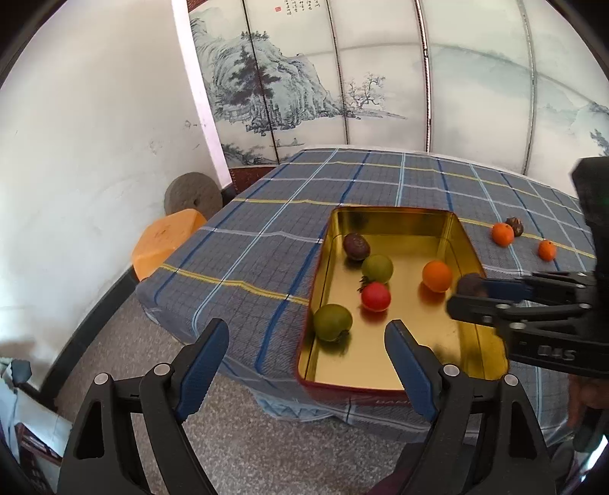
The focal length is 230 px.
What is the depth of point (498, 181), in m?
0.427
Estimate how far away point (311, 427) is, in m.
0.633
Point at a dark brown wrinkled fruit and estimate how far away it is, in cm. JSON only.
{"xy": [356, 246], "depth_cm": 28.5}
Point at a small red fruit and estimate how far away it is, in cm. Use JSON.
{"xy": [375, 294], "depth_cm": 22.4}
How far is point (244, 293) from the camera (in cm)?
28.6
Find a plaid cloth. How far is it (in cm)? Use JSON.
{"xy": [246, 270], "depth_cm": 31.7}
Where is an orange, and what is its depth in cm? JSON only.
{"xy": [436, 272], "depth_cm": 22.9}
